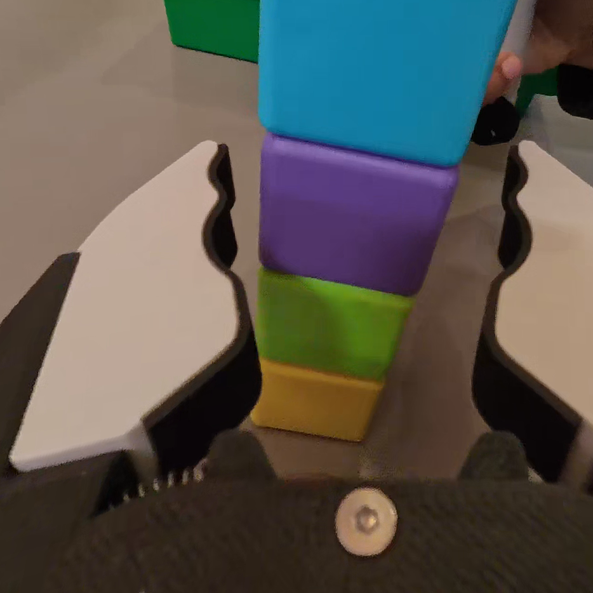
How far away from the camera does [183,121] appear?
1.004ft

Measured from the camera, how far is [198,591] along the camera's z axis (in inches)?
2.15

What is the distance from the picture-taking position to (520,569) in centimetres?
5.1

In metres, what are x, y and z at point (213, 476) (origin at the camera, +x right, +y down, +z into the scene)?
(-0.008, 0.018, 0.065)

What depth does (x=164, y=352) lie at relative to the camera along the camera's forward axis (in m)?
0.078

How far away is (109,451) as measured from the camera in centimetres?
7.0

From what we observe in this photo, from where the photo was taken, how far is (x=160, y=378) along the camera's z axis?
7.5 cm

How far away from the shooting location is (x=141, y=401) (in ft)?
0.241

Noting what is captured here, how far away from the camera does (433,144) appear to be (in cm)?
9.3

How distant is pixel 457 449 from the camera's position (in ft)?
0.653
